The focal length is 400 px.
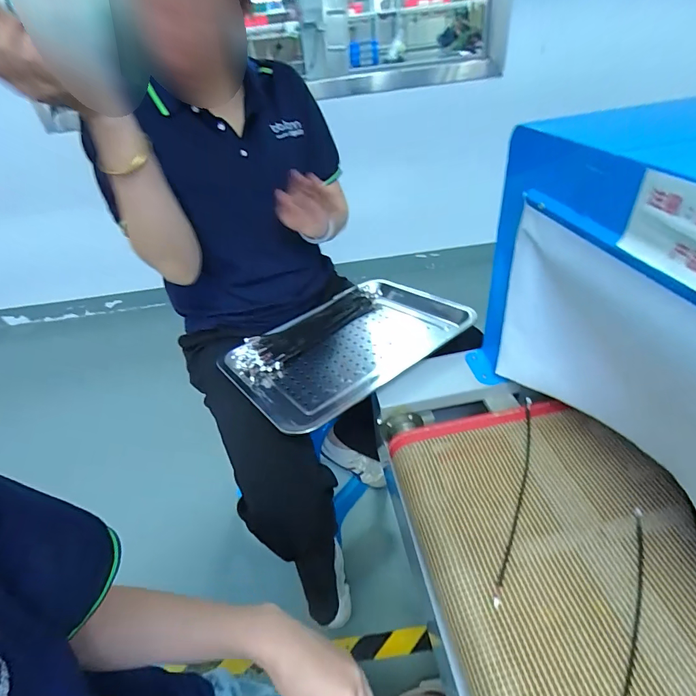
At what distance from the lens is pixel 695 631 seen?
348mm

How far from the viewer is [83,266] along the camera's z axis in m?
2.056

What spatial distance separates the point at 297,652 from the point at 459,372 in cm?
40.2

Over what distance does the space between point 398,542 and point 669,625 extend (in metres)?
0.696

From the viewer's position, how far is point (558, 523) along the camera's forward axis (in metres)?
0.430

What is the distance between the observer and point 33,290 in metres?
2.086

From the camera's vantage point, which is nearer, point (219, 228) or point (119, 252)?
point (219, 228)

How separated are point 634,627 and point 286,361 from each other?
547 millimetres

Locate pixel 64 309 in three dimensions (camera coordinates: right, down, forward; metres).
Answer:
(-1.512, -0.207, 2.117)

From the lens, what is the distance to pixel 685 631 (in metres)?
0.349

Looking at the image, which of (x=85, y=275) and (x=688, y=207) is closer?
(x=688, y=207)

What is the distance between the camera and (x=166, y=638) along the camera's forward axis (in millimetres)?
345

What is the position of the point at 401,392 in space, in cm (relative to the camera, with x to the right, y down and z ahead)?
(7.9, 6.5, 58.2)

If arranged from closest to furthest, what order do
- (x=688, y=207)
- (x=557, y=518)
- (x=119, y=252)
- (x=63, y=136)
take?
(x=688, y=207)
(x=557, y=518)
(x=63, y=136)
(x=119, y=252)

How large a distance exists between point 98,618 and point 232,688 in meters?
0.157

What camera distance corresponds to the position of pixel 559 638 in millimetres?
351

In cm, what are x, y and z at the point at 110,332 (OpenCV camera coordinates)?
(-128.6, -8.6, 214.5)

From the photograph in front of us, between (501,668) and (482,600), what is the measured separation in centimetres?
5.1

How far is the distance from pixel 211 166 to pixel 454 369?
53.6 centimetres

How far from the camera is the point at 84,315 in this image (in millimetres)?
2125

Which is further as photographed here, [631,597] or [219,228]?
[219,228]

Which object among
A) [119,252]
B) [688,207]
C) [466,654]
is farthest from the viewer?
[119,252]

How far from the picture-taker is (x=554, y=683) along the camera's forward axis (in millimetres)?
328
